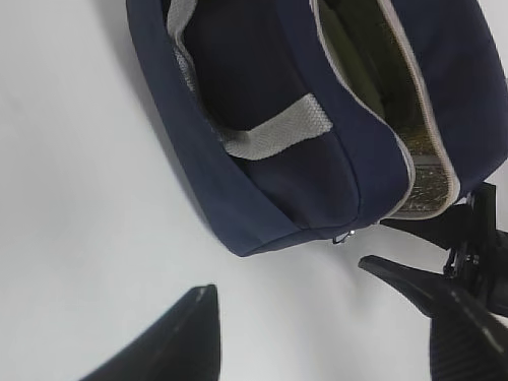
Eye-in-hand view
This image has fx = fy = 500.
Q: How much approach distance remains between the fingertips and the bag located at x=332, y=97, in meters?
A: 0.151
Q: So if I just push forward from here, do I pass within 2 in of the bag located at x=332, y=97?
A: yes
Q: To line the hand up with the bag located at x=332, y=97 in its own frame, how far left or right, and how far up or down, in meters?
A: right: 0.008; up: 0.030
